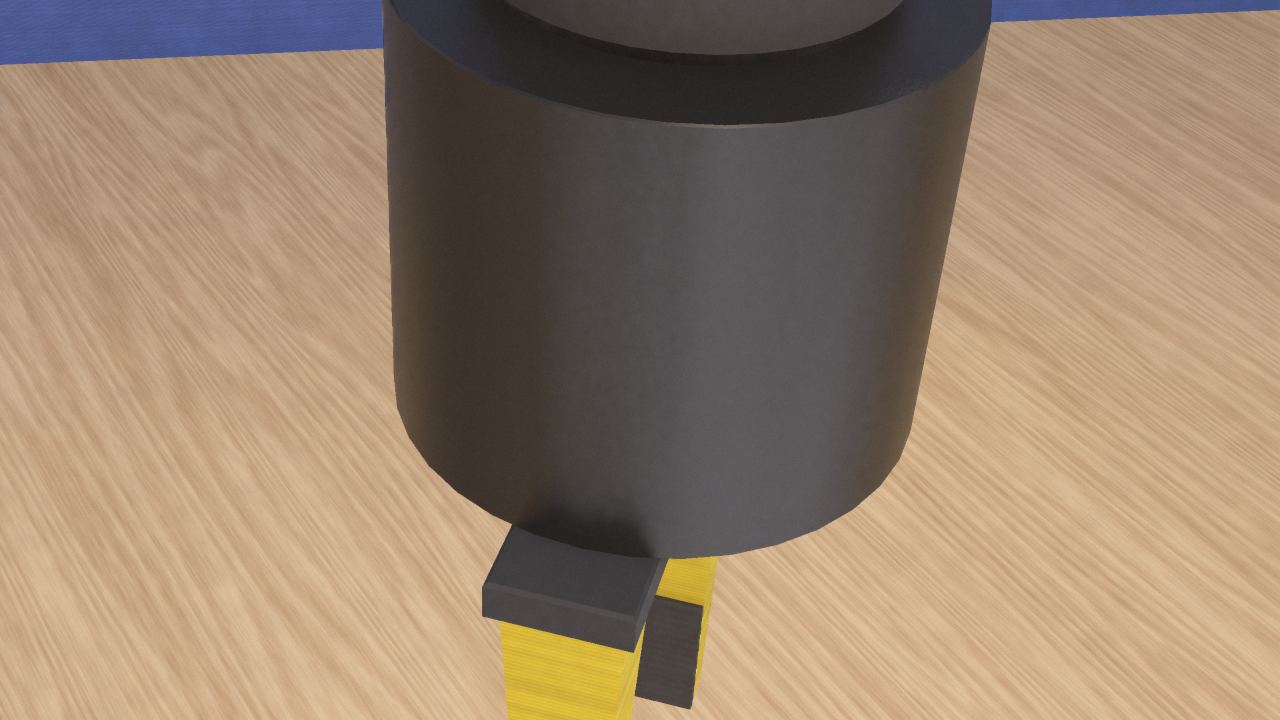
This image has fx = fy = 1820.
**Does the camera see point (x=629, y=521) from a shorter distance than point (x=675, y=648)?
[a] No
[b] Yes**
[b]

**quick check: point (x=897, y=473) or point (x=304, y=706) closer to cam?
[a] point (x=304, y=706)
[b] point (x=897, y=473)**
[a]

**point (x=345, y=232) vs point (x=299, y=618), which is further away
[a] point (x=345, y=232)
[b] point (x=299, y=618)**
[a]

